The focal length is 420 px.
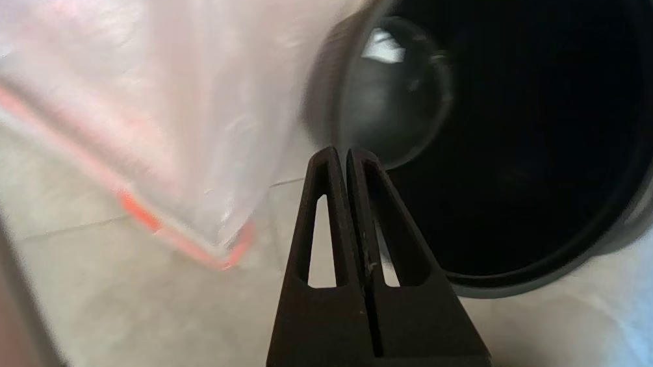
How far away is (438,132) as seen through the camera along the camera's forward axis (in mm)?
550

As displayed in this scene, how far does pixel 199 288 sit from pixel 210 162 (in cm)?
18.1

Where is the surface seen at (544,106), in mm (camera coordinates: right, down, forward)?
(202, -72, 396)

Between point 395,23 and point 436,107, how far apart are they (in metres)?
0.12

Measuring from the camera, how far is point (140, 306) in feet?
1.75

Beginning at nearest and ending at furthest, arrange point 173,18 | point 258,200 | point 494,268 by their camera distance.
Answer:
point 494,268
point 173,18
point 258,200

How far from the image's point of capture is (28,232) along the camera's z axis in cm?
48.3

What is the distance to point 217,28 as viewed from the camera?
0.44 m

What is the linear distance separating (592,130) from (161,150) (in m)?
0.43

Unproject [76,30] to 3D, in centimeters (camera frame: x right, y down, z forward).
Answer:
(-25.8, -15.7, 41.0)

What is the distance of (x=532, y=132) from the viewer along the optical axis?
16.06 inches

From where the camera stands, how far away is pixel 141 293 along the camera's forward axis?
528mm

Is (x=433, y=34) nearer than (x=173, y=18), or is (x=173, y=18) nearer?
(x=173, y=18)

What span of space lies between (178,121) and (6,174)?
0.22 metres

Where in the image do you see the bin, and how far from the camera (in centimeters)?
(542,134), 39.6 centimeters

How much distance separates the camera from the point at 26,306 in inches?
18.80

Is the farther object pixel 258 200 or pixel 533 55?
pixel 258 200

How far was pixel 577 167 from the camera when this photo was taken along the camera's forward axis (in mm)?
357
